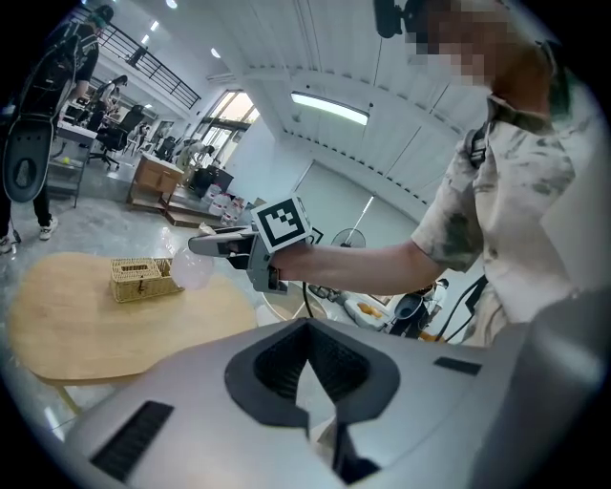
Of point (226, 296) and point (238, 197), the lower depth value goes to point (226, 296).
From the viewpoint of this photo, point (204, 304) is 0.59 m away.
Between point (370, 192) and point (274, 284), the more distant from the lens is point (370, 192).
The camera is separated from point (305, 161) by 3.62 m.
Looking through the camera, point (339, 170) is about 3.45 m away.
